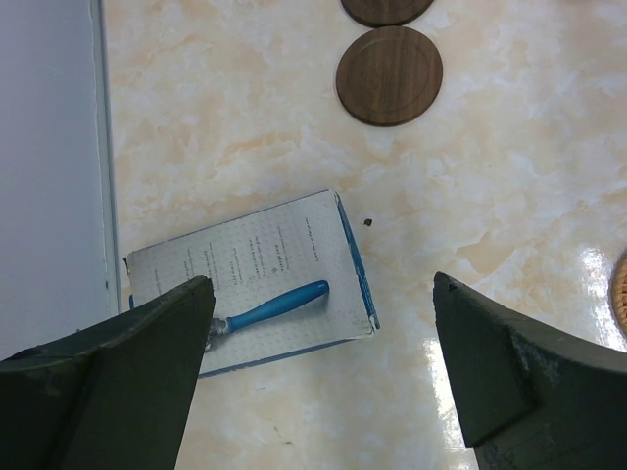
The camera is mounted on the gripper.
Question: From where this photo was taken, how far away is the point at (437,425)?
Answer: Roughly 28.8 centimeters.

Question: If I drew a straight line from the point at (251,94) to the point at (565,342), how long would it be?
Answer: Around 33.6 centimeters.

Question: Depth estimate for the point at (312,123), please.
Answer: The point at (312,123) sits about 34.0 centimeters away.

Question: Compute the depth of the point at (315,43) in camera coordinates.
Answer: 34.9 centimeters, roughly.

